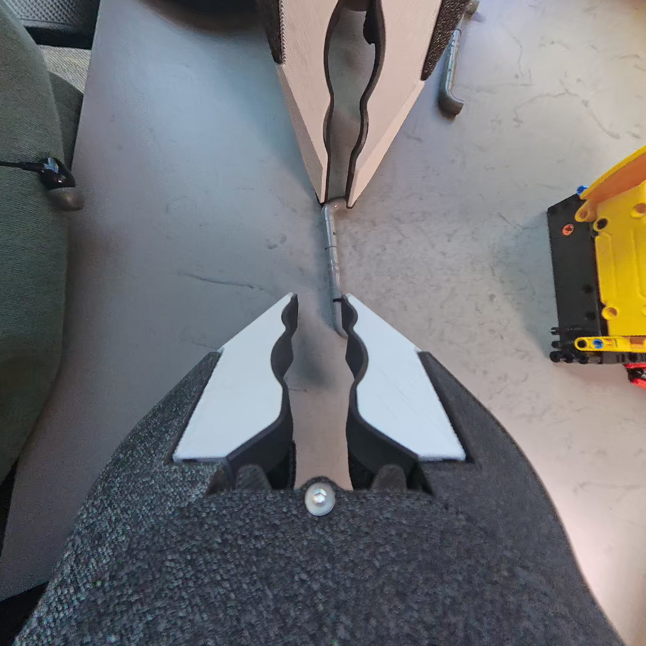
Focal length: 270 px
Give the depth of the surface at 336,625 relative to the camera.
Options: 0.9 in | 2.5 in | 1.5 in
1.5 in
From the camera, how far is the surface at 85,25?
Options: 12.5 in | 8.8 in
8.8 in
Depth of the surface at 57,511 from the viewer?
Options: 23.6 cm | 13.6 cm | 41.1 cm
13.6 cm
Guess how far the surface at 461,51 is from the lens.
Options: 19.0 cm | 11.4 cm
19.0 cm
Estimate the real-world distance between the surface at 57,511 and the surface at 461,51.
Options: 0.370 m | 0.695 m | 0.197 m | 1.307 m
0.370 m
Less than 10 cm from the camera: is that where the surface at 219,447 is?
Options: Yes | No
Yes
